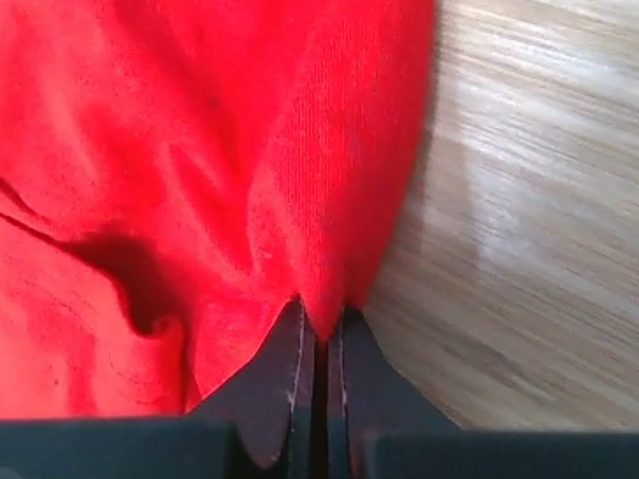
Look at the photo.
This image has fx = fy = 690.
Operator: Point to the red t-shirt.
Robot: column 179, row 79
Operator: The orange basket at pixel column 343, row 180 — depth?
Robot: No orange basket in this image.
